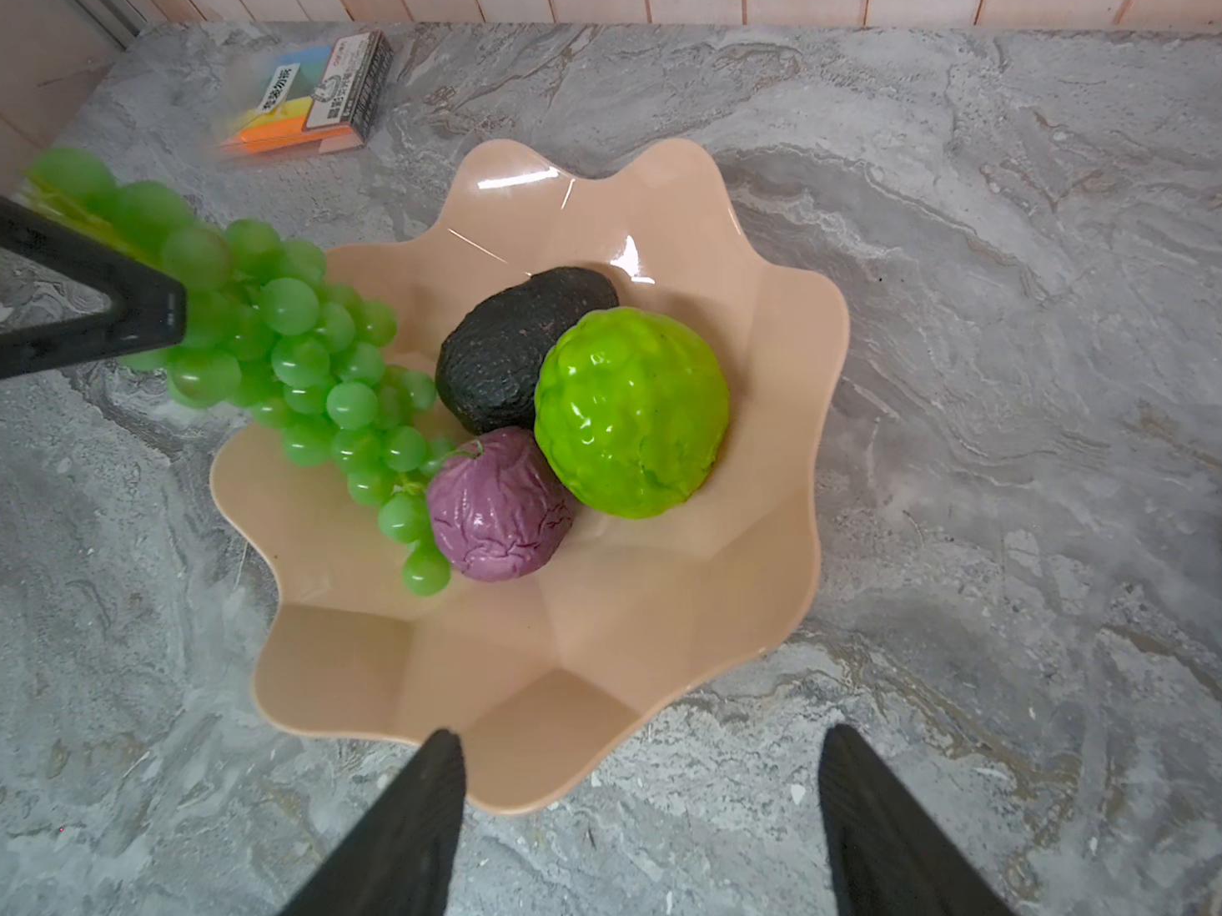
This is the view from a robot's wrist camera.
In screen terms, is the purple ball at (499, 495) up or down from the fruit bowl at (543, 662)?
up

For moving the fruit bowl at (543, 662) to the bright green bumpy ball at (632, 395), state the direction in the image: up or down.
up

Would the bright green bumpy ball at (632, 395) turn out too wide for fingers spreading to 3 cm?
Yes

